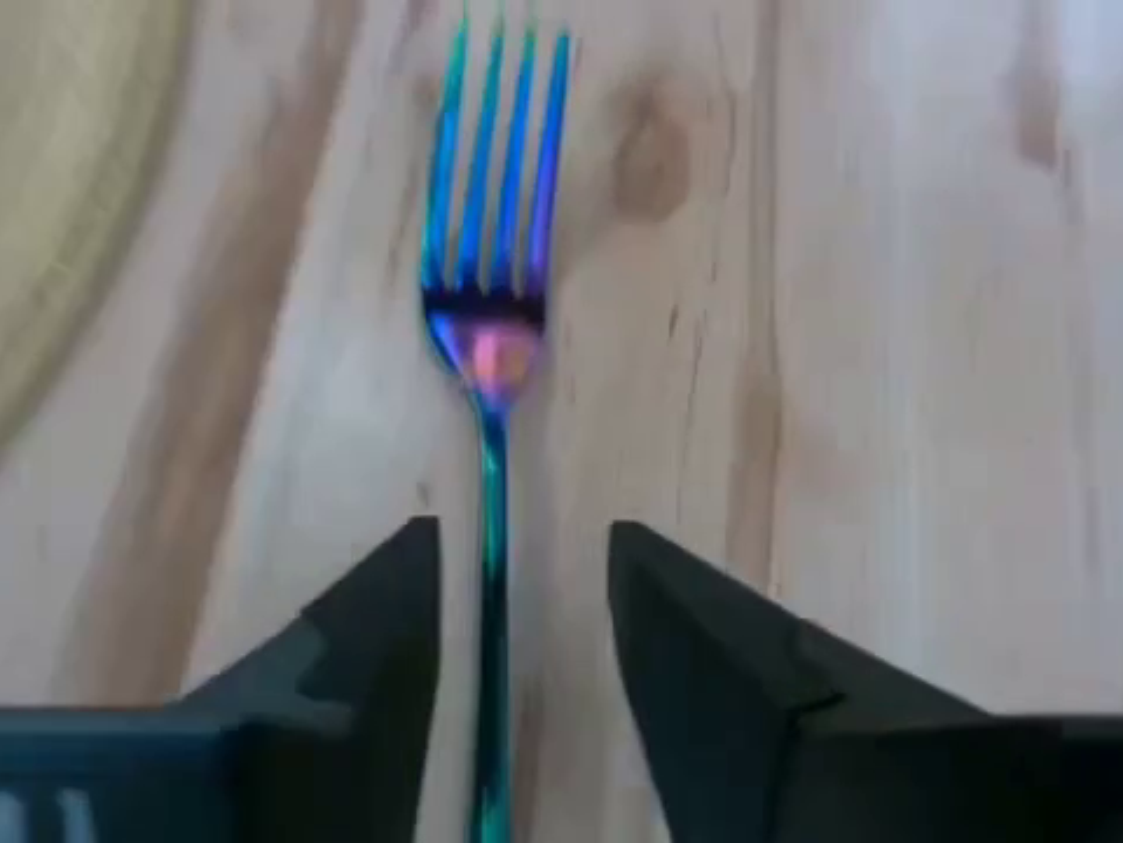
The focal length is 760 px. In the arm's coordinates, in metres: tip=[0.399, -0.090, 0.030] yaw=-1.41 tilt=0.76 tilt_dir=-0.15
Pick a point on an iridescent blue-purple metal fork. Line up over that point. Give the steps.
Iridescent blue-purple metal fork: pixel (492, 352)
Where the gripper would land: (497, 585)
Offset right in the picture ≈ -0.001 m
Offset up in the picture ≈ 0.041 m
Picture right, in the arm's axes = (cos(yaw), sin(yaw)) = (cos(-1.41), sin(-1.41)) = (0.160, -0.987)
Picture up, in the arm's axes = (-sin(yaw), cos(yaw)) = (0.987, 0.160)
Move = offset right · picture right + offset up · picture up = -0.001 · (0.160, -0.987) + 0.041 · (0.987, 0.160) = (0.040, 0.008) m
Goal = tip + move = (0.399, -0.090) + (0.040, 0.008) = (0.439, -0.082) m
Length of the move = √(0.040² + 0.008²) = 0.041 m
Already lined up (within 0.02 m)? 0.041 ≥ 0.02, so no
